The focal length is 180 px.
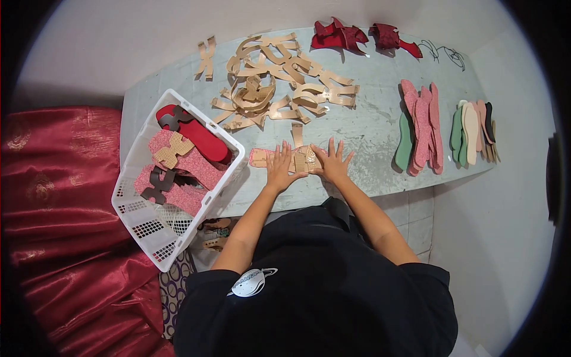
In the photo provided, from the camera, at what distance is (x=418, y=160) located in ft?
1.53

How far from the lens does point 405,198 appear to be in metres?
1.23

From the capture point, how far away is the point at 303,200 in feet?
1.85

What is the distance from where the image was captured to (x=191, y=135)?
438 millimetres

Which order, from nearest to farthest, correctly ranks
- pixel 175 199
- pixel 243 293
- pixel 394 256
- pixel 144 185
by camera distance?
pixel 243 293, pixel 394 256, pixel 144 185, pixel 175 199

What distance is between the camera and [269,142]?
57.1 centimetres

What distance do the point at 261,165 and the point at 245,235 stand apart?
264 millimetres

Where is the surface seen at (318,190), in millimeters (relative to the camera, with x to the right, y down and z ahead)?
(118, 35, 561)

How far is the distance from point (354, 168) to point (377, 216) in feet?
0.81

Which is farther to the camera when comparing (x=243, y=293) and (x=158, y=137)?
(x=158, y=137)

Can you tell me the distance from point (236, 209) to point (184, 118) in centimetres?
33.1

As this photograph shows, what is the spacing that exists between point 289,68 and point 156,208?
729mm

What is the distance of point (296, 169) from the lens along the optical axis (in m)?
0.55

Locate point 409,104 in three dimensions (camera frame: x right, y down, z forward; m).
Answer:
(0.447, -0.260, 0.479)

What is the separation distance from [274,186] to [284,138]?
165 mm

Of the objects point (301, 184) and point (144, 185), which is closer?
point (144, 185)

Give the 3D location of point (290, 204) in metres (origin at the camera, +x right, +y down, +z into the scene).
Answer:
(0.032, 0.077, 0.568)

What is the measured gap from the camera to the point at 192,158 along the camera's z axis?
1.462 feet

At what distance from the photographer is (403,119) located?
52.1 cm

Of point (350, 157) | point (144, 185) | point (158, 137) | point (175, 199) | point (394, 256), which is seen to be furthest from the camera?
point (350, 157)

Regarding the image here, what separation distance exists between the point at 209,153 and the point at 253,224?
209 mm

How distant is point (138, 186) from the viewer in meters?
0.40

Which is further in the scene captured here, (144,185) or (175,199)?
(175,199)
